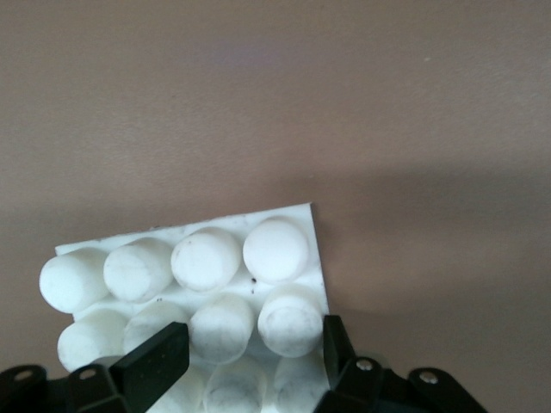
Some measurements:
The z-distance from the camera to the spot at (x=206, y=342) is 141 millimetres.
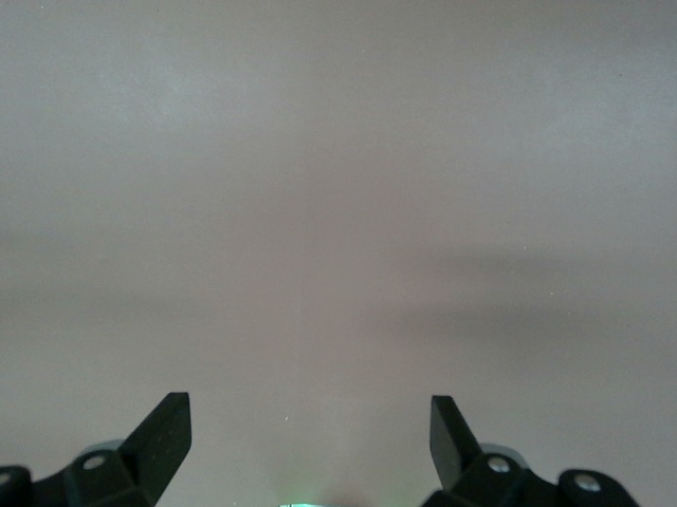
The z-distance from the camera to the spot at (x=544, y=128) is 515 millimetres.
